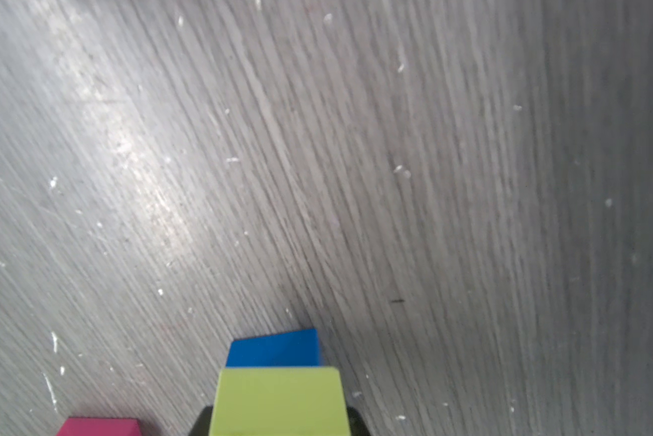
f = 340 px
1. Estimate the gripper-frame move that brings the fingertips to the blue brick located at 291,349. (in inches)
right: 0.0 inches, then up: 0.1 inches, then forward: 0.9 inches
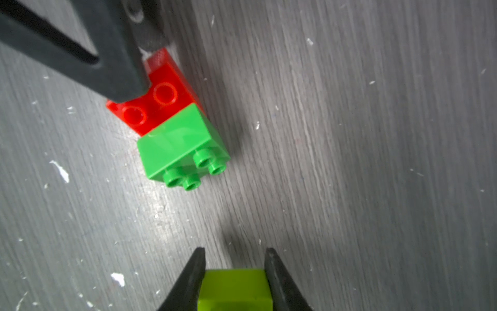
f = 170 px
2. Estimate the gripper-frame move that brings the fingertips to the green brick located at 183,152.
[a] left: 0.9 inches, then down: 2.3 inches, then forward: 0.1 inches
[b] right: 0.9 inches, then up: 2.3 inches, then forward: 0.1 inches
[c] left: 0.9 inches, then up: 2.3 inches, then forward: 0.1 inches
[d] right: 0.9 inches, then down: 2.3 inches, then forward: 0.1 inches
c
